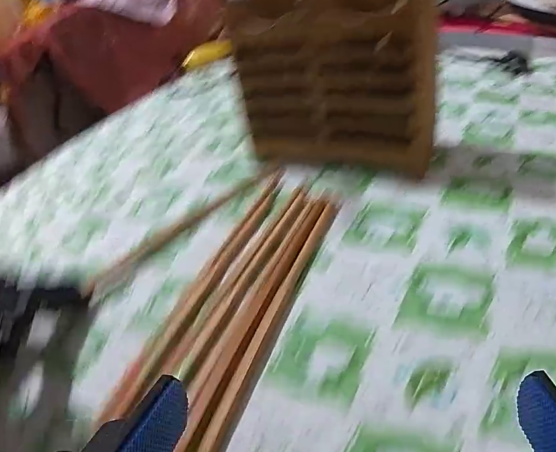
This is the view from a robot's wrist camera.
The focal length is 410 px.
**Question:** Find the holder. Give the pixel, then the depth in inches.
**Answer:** <346, 64>, 10 inches

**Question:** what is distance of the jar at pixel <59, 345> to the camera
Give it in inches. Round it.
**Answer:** not found

